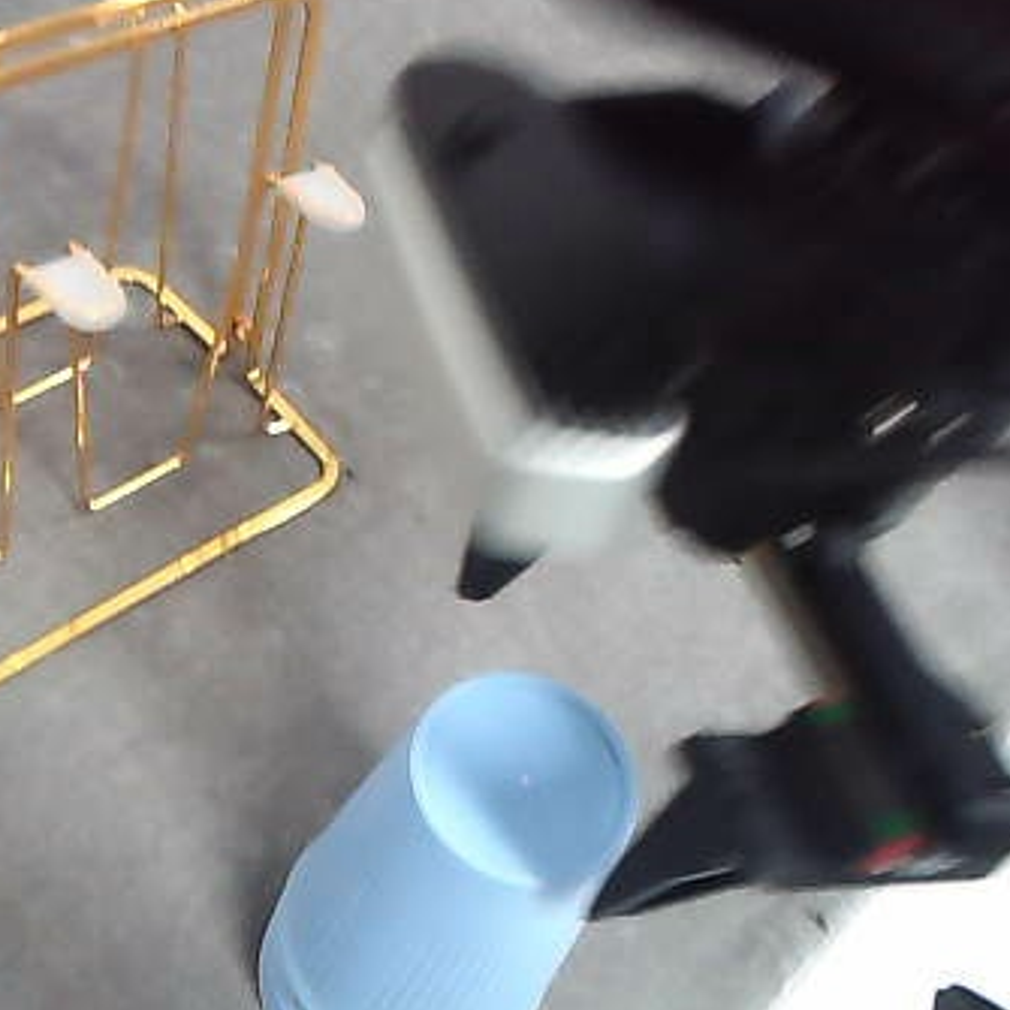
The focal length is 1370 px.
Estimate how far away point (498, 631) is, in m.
0.526
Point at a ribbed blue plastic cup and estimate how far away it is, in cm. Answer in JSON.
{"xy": [429, 915], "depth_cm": 32.9}
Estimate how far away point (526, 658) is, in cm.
52.3
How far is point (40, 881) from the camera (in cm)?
43.3
